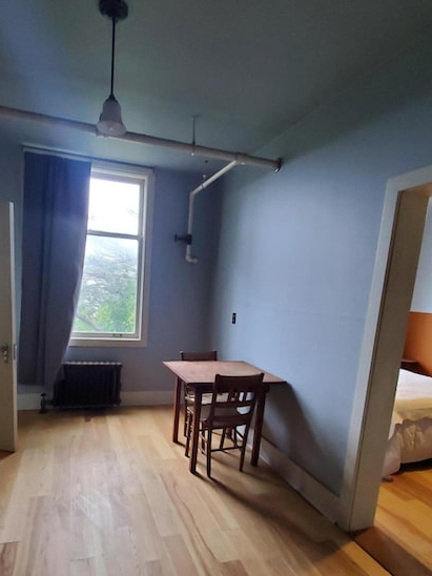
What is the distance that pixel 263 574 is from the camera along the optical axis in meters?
1.56

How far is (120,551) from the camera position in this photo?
1.58 metres

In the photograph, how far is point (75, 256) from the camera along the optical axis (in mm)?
3606

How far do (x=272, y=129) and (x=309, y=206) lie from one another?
0.79m

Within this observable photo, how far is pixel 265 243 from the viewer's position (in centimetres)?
331

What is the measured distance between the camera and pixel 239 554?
5.51ft

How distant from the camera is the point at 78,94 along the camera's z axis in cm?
261

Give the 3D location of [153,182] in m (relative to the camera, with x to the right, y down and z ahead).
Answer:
(-0.75, -1.14, 4.13)

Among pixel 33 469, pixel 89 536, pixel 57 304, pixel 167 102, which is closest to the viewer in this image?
pixel 89 536

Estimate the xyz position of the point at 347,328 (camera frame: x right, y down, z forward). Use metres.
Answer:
(0.82, 0.29, 2.27)

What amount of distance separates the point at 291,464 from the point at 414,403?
1.23 m

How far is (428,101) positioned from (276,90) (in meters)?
0.94

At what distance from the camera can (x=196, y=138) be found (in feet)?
10.9

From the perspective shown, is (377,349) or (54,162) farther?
(54,162)

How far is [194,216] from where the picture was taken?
14.2ft

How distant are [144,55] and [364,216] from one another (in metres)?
1.59

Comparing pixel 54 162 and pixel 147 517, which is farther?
pixel 54 162

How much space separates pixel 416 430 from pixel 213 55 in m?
3.15

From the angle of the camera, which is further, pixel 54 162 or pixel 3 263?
pixel 54 162

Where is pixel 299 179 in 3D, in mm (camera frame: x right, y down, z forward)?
(611, -782, 2940)

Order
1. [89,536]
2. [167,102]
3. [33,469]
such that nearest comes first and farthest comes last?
1. [89,536]
2. [33,469]
3. [167,102]

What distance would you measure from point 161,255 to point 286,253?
169 cm

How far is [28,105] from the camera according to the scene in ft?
9.12
